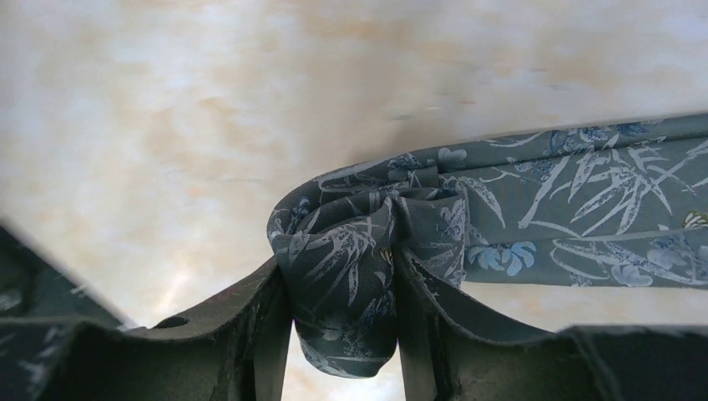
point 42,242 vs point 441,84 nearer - point 441,84
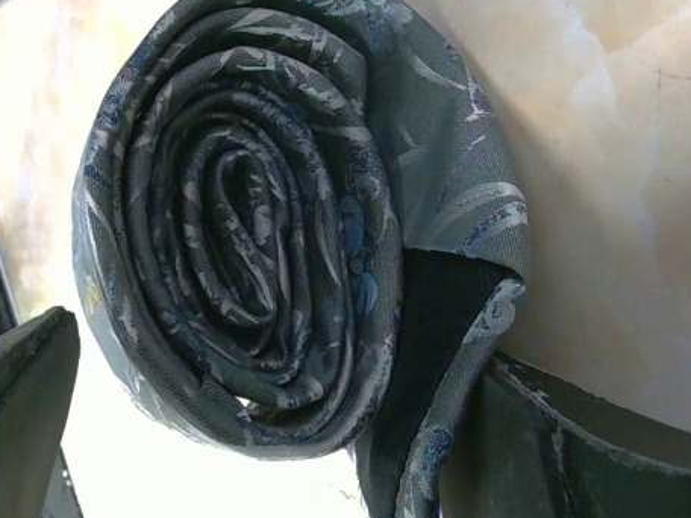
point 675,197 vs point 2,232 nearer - point 675,197
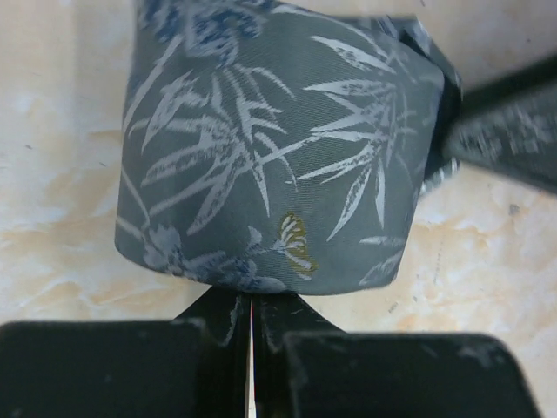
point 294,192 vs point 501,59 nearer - point 294,192
